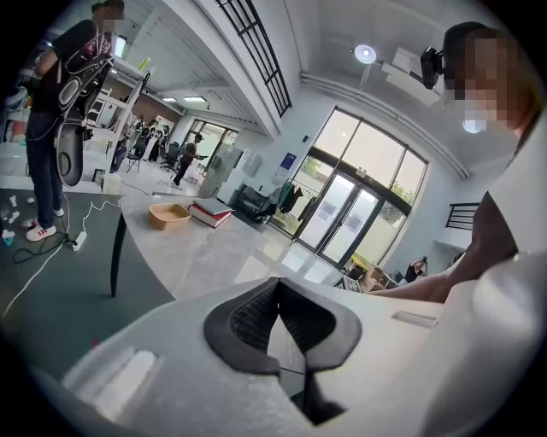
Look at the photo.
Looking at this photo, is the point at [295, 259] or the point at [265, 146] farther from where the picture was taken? point at [265, 146]
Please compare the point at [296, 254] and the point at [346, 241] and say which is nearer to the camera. point at [296, 254]
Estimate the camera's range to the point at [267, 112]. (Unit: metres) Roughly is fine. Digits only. 2.5
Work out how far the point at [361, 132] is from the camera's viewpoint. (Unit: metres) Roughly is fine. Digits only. 3.1
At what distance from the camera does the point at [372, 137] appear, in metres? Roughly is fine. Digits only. 3.0
